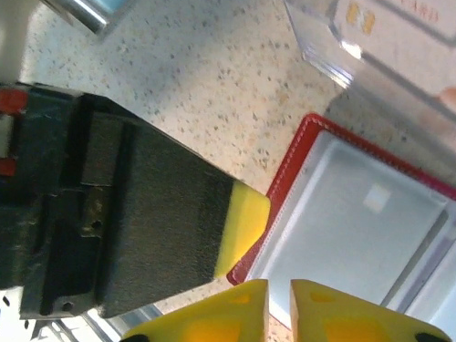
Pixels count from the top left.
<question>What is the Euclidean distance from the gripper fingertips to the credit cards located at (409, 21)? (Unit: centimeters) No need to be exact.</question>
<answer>10cm.</answer>
